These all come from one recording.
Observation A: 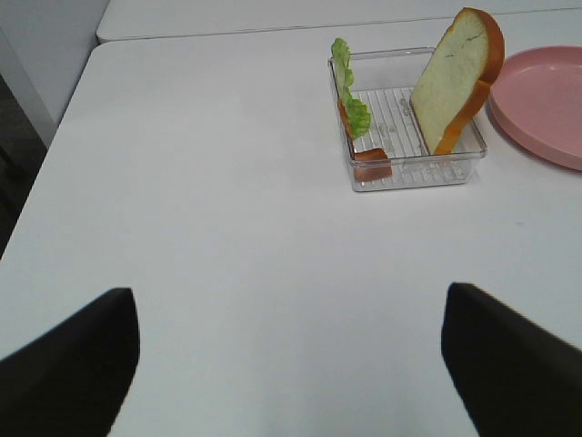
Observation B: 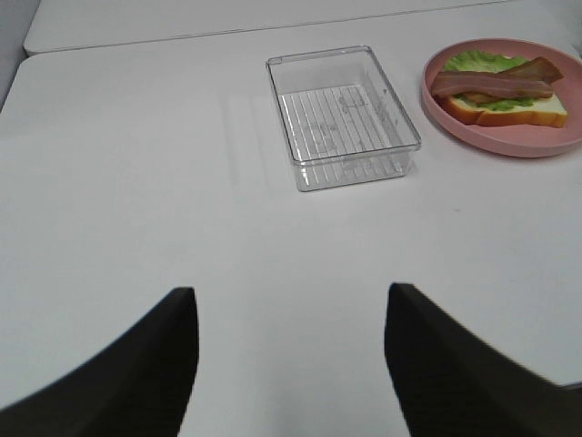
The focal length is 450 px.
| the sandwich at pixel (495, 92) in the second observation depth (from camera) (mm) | 529 |
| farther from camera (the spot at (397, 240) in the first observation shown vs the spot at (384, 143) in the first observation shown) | spot at (384, 143) in the first observation shown |
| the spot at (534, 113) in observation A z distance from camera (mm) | 530 |
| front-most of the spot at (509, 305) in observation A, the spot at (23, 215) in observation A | spot at (509, 305) in observation A |
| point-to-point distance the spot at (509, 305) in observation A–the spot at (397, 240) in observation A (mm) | 108 |
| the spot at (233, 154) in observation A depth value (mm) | 517 |
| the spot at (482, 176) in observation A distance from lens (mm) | 480 |
